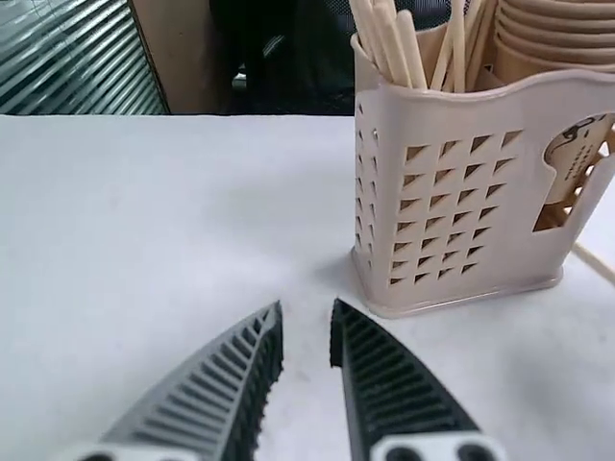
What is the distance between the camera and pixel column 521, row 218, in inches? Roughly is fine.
9 inches
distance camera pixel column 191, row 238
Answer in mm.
344 millimetres
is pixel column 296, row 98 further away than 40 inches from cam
no
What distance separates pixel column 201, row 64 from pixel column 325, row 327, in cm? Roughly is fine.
106 centimetres
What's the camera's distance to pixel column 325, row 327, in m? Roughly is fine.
0.27 metres
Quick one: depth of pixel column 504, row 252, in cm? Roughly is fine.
26 centimetres
